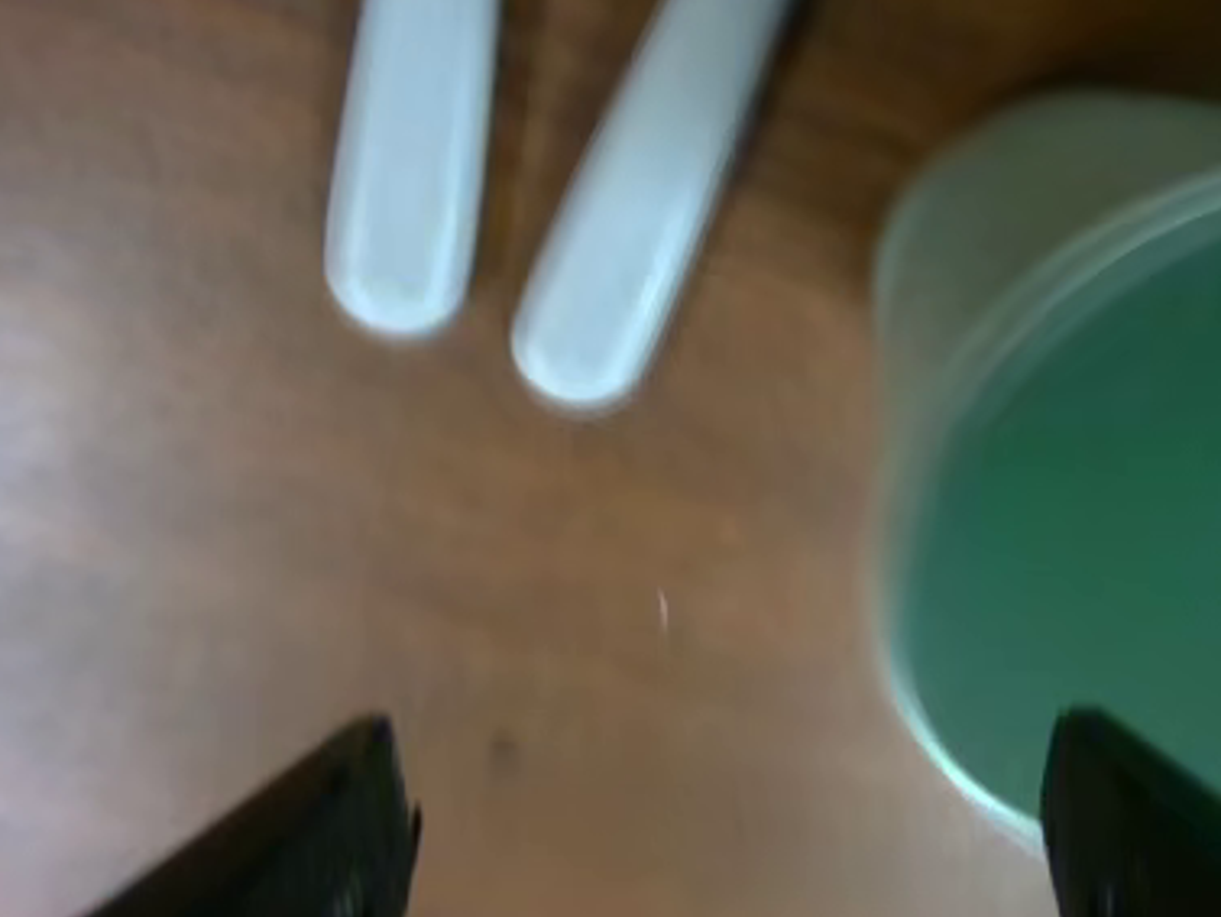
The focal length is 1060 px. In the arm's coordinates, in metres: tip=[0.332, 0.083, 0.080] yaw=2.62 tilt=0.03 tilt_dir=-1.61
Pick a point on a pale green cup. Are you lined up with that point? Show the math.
Pale green cup: at (1170, 568)
Where the gripper would land: (744, 370)
Offset right in the image ≈ 0.056 m
Offset up in the image ≈ -0.007 m
Image right, in the arm's axes = (cos(yaw), sin(yaw)) = (cos(2.62), sin(2.62)) = (-0.867, 0.498)
Image up, in the arm's axes = (-sin(yaw), cos(yaw)) = (-0.498, -0.867)
Move = offset right × image right + offset up × image up = 0.056 × (-0.867, 0.498) + (-0.007) × (-0.498, -0.867) = (-0.045, 0.034) m
Target = tip + move = (0.332, 0.083) + (-0.045, 0.034) = (0.287, 0.117) m
Length of the move = √((-0.045)² + 0.034²) = 0.056 m
Lined up (within 0.02 m)? 0.056 ≥ 0.02, so no
